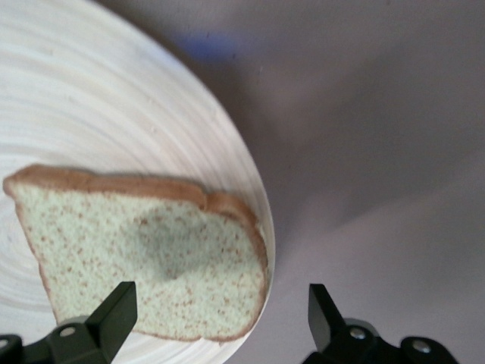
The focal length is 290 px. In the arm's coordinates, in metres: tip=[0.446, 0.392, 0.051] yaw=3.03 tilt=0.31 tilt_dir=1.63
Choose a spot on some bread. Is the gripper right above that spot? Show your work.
Bread: pixel (100, 231)
Going straight down, the gripper lands at: (225, 284)
Error right in the image ≈ -0.072 m
Error up in the image ≈ 0.028 m
Image right, in the arm's axes = (cos(yaw), sin(yaw)) = (cos(3.03), sin(3.03)) = (-0.994, 0.111)
Image up, in the arm's axes = (-sin(yaw), cos(yaw)) = (-0.111, -0.994)
Move = error right × image right + error up × image up = -0.072 × (-0.994, 0.111) + 0.028 × (-0.111, -0.994) = (0.068, -0.036) m
Target = tip + move = (0.446, 0.392) + (0.068, -0.036) = (0.514, 0.356) m
Length of the move = √(0.068² + (-0.036)²) = 0.077 m
Lined up (within 0.02 m)? 0.077 ≥ 0.02, so no
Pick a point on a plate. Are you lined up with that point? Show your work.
Plate: pixel (96, 98)
Going straight down, the gripper lands at: (225, 284)
Error right in the image ≈ -0.061 m
Error up in the image ≈ 0.101 m
Image right, in the arm's axes = (cos(yaw), sin(yaw)) = (cos(3.03), sin(3.03)) = (-0.994, 0.111)
Image up, in the arm's axes = (-sin(yaw), cos(yaw)) = (-0.111, -0.994)
Move = error right × image right + error up × image up = -0.061 × (-0.994, 0.111) + 0.101 × (-0.111, -0.994) = (0.049, -0.107) m
Target = tip + move = (0.446, 0.392) + (0.049, -0.107) = (0.495, 0.285) m
Length of the move = √(0.049² + (-0.107)²) = 0.118 m
Lined up (within 0.02 m)? 0.118 ≥ 0.02, so no
